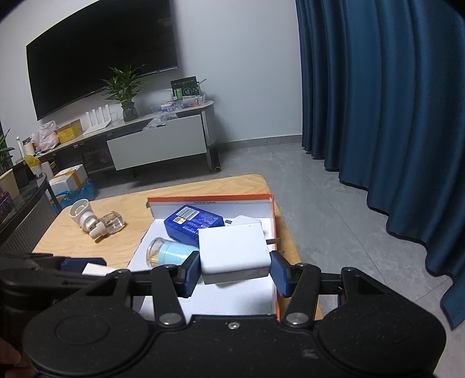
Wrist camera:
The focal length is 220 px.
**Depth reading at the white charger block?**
0.128 m

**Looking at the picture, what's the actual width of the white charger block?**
0.041 m

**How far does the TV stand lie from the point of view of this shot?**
1.089 m

